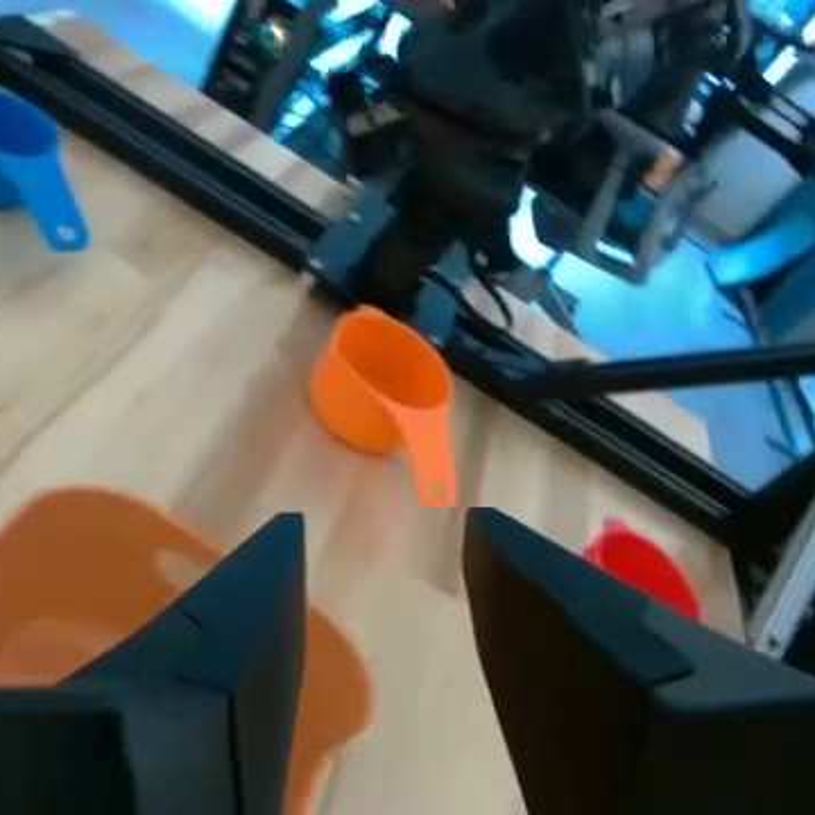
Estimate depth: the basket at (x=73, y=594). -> Approx. 0.286 metres
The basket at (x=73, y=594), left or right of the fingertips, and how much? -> Left by 0.106 metres
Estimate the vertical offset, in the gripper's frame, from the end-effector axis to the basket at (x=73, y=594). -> Down by 0.108 metres
